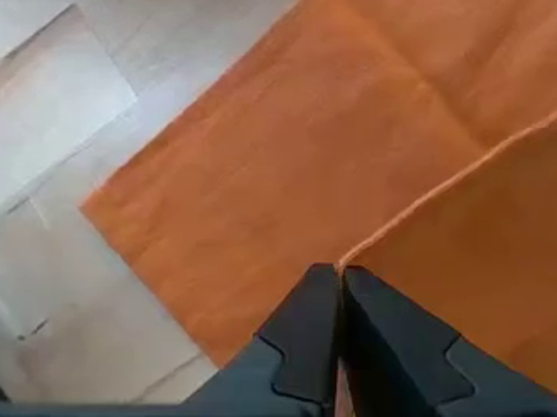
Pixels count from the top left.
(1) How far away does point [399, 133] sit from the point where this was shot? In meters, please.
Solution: 0.188
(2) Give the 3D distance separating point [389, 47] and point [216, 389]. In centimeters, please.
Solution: 15.5
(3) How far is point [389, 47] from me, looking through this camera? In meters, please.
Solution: 0.187
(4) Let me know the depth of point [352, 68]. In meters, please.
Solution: 0.187
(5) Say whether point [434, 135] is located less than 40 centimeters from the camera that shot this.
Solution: Yes
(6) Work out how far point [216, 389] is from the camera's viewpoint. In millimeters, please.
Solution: 60
